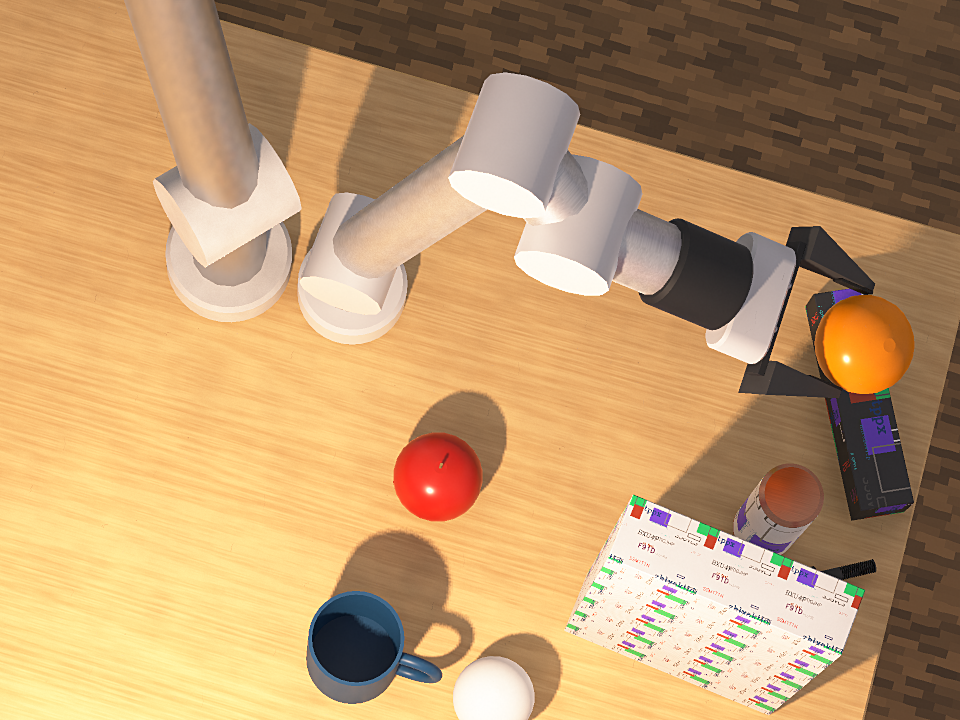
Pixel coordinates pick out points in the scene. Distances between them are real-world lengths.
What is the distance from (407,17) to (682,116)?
0.36 m

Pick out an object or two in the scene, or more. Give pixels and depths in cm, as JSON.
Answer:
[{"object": "mug", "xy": [360, 649], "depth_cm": 228.2}, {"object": "ball", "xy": [493, 691], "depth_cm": 221.8}]

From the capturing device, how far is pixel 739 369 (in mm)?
2378

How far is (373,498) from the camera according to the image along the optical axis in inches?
91.42

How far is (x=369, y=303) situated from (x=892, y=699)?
121.7cm

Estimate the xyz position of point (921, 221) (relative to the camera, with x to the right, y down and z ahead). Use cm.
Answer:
(54.3, -17.0, 339.0)

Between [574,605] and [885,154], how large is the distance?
126.8 cm

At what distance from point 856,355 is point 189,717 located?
2.098 ft

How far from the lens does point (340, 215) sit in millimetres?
2242

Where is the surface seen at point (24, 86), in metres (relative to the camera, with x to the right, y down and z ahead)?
(-0.396, -0.238, 2.398)

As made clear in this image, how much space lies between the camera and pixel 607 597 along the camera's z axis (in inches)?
83.95

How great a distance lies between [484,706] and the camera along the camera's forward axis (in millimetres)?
2218

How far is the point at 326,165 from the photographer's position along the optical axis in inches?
94.48

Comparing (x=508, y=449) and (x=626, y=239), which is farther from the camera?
(x=508, y=449)

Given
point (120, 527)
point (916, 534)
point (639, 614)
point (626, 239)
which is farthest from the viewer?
point (916, 534)

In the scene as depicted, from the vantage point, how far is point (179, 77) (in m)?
2.00

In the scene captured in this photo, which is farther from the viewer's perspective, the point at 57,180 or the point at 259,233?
the point at 57,180

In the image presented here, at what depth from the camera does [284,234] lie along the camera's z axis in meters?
2.34
